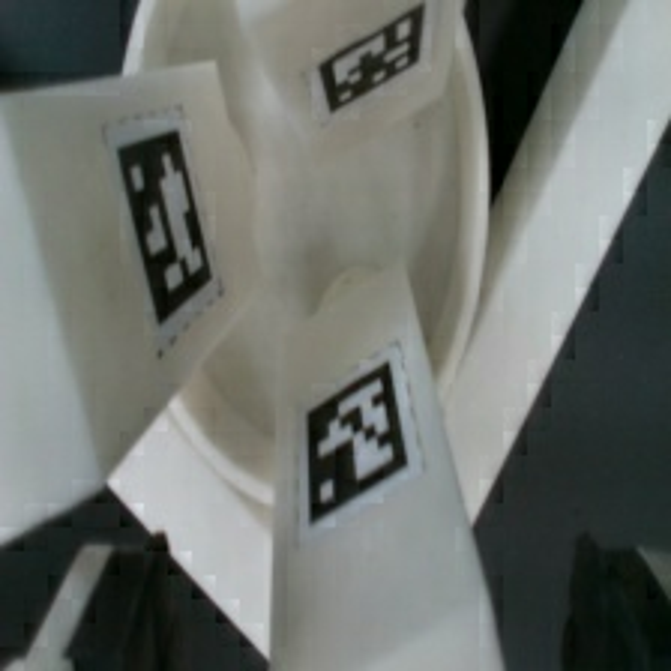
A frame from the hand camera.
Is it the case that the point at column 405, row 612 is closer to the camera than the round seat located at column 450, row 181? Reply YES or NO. YES
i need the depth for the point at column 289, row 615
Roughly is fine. around 0.08m
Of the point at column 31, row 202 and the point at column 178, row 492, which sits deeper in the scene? the point at column 178, row 492
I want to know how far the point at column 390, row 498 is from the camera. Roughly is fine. around 0.09m
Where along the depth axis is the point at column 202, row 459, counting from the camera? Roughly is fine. around 0.14m
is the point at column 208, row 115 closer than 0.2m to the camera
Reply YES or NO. YES
